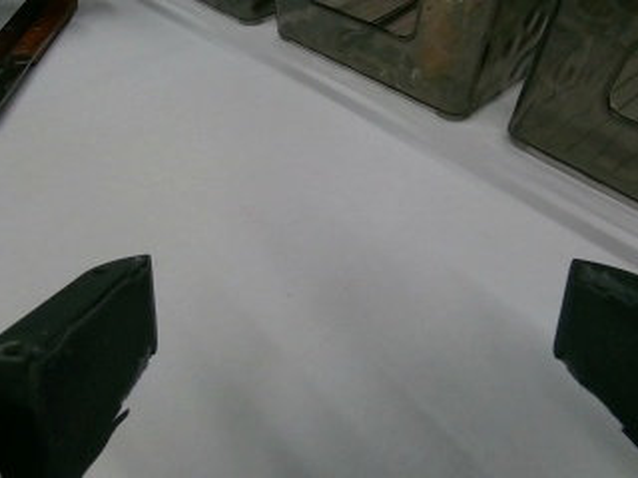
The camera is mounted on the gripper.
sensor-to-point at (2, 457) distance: 5.7cm.
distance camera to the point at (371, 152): 20.9cm.
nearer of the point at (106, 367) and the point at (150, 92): The point at (106, 367).
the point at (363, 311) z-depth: 15.2cm.
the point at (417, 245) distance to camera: 17.1cm.
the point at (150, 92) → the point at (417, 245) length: 18.3cm.
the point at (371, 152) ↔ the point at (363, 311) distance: 8.8cm.
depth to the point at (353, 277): 16.2cm.
